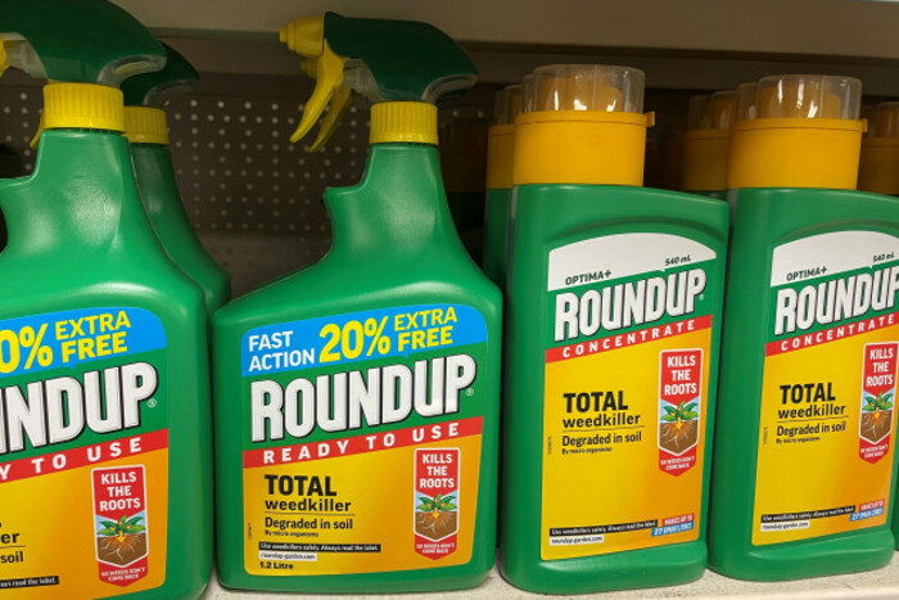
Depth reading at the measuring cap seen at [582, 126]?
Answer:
524 millimetres
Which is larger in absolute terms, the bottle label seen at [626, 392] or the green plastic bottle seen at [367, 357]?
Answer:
the green plastic bottle
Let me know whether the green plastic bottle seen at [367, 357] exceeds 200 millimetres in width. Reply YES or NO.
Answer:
NO
